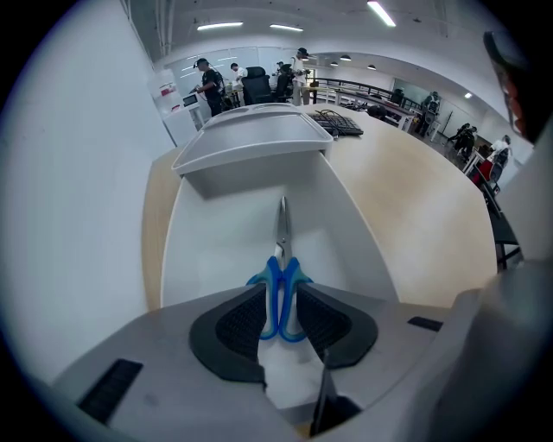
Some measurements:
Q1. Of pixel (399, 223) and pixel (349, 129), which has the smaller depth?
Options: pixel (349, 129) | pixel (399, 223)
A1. pixel (399, 223)

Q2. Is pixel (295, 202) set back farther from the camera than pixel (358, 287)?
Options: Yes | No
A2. Yes

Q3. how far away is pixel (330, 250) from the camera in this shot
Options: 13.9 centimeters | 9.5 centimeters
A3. 13.9 centimeters

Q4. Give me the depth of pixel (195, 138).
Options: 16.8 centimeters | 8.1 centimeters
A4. 16.8 centimeters

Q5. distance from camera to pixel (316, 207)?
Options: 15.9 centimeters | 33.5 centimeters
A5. 15.9 centimeters

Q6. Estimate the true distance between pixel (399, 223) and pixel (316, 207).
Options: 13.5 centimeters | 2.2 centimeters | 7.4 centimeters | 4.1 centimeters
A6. 13.5 centimeters

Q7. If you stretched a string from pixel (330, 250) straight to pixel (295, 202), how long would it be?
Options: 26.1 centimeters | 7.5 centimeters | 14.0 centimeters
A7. 7.5 centimeters

